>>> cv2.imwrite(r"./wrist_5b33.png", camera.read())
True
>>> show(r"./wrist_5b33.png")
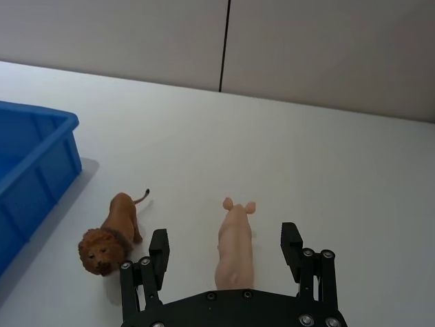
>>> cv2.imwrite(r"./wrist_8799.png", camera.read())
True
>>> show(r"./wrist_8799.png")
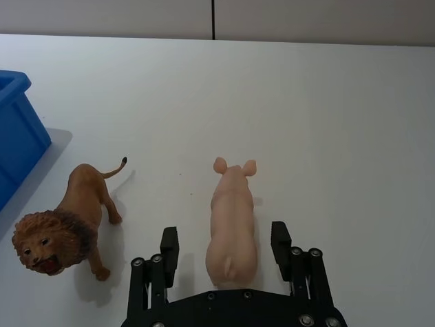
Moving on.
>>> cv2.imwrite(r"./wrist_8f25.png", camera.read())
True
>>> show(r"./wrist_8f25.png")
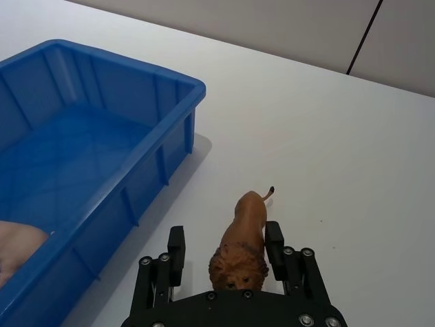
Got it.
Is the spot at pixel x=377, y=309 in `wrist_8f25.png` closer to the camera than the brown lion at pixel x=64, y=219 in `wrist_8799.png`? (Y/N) N.
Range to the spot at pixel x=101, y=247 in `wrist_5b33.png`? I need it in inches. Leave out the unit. 7.2
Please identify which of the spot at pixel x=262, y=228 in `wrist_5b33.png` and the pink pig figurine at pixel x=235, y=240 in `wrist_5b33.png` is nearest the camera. pink pig figurine at pixel x=235, y=240 in `wrist_5b33.png`
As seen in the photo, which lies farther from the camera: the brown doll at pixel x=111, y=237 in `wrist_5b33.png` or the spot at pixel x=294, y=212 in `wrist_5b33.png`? spot at pixel x=294, y=212 in `wrist_5b33.png`
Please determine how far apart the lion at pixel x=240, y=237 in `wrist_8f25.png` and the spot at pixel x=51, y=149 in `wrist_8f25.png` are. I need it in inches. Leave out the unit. 8.5
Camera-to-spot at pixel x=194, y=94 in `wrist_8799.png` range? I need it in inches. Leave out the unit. 13.1
